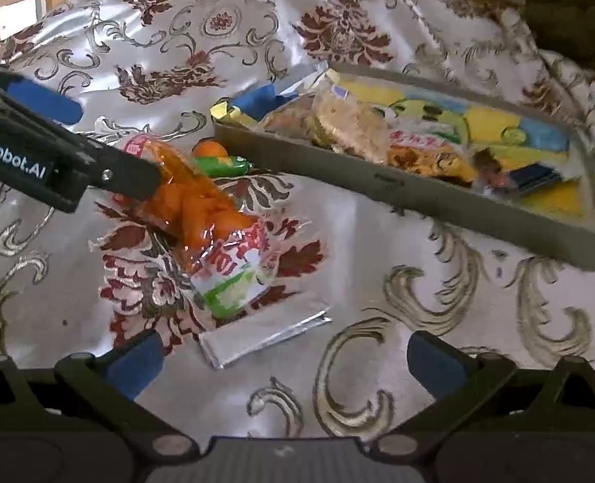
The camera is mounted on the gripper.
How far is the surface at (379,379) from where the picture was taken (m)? It's 0.183 m away.
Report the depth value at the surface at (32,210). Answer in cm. The camera is 22.7 cm from the surface at (32,210).
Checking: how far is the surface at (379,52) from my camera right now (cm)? Somewhere near 53.0 cm.
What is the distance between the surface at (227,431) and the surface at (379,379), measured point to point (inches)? Just about 3.1 in.
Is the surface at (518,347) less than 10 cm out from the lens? No.
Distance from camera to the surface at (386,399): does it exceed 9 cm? Yes.
